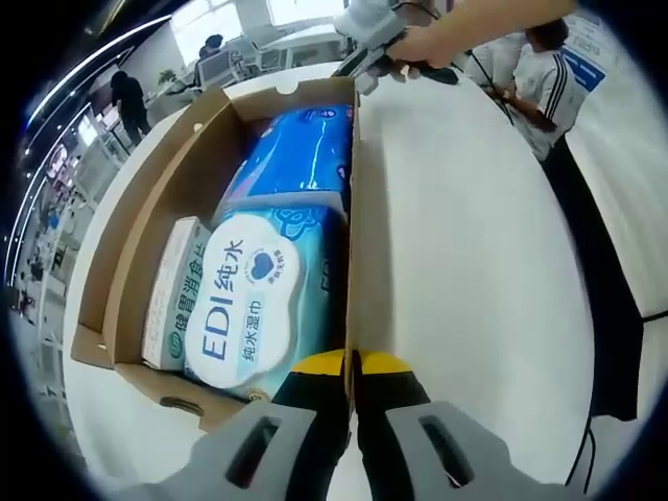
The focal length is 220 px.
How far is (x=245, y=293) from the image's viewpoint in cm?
11.3

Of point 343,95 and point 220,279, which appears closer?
point 220,279

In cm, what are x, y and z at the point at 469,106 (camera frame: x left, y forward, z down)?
(-23.2, 30.0, -28.0)

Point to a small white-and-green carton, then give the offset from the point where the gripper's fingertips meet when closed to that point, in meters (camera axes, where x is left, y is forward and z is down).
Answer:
(172, 297), offset (0.117, -0.010, -0.021)

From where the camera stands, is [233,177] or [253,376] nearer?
[253,376]

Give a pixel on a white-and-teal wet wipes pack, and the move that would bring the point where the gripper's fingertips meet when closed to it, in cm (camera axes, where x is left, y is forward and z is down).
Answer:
(245, 304), offset (5.3, -1.4, -2.3)

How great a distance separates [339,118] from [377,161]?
0.239ft

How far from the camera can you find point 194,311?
0.111m

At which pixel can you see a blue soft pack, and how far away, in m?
(297, 151), 0.164 m

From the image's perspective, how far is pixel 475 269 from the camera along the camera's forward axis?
170 millimetres

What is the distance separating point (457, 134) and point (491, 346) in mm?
280

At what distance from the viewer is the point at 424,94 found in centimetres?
32.2

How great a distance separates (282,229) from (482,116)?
0.399m

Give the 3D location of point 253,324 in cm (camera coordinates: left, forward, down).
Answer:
(5.0, 10.6, 3.7)

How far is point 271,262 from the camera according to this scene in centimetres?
12.0

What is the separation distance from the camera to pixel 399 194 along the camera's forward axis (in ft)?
0.699

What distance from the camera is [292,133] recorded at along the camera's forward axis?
0.178m

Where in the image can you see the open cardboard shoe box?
(157, 209)

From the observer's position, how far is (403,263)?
0.180 meters

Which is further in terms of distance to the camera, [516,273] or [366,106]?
[366,106]

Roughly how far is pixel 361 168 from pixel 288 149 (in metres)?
0.095
